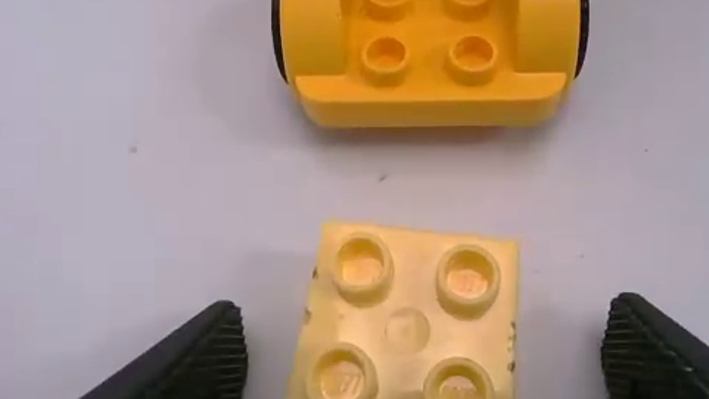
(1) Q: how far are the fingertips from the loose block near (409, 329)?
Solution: 1.3 cm.
